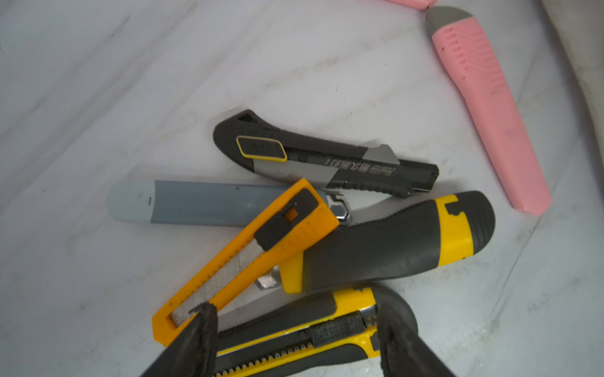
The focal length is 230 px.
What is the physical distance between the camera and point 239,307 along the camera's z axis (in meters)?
0.160

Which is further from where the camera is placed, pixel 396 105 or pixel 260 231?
pixel 396 105

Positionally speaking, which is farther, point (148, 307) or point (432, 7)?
point (432, 7)

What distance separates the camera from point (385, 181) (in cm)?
15.9

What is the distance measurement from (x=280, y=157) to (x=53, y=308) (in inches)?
7.15

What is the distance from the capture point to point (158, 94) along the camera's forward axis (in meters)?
0.180

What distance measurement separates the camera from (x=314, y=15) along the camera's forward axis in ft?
0.625

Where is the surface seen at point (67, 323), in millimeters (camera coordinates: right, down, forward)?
(-157, 85, 155)

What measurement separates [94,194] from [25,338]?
9.6cm

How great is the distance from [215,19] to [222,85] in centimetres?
5.6

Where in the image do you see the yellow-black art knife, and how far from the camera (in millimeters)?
(292, 346), 147 millimeters

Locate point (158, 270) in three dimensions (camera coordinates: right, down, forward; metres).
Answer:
(-0.099, 0.053, 0.161)

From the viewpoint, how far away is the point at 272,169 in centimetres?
15.6

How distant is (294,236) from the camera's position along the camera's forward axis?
14.1 centimetres

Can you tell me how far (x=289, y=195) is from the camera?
14.4cm

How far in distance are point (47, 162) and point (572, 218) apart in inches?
15.14

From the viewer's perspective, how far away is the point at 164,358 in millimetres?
68

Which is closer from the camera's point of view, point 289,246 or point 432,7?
point 289,246
